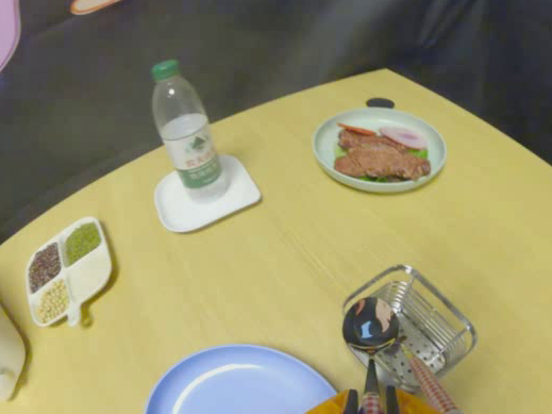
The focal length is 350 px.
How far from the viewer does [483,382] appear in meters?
0.25

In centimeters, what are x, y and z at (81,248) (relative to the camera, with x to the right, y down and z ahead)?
(-29.4, 5.3, 45.6)

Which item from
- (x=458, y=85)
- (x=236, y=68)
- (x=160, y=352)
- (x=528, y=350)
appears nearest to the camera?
(x=528, y=350)

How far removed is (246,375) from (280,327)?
0.07 meters

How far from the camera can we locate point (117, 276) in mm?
438

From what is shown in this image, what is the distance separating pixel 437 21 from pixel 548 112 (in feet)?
1.37

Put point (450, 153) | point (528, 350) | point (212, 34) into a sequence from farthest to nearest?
point (212, 34)
point (450, 153)
point (528, 350)

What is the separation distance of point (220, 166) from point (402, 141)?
29.4 centimetres

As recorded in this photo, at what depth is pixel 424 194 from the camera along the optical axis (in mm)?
473

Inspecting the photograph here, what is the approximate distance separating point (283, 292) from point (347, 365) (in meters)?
0.12

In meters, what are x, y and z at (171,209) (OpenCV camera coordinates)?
(-0.158, -0.001, 0.510)

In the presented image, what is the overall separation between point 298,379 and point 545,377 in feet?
0.84

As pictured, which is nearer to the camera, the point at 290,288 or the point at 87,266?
the point at 290,288

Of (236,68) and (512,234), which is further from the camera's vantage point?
(236,68)

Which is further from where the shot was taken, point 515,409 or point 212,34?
point 212,34

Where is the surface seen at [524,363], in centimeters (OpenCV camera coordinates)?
(24.5, 18.0, 25.2)

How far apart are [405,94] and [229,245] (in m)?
0.56

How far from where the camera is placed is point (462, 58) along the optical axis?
84.9 centimetres

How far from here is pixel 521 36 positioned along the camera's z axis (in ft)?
2.19

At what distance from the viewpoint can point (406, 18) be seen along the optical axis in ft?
2.42

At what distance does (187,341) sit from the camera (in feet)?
1.17

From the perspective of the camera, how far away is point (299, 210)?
0.48 m

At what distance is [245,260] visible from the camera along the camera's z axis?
429 millimetres
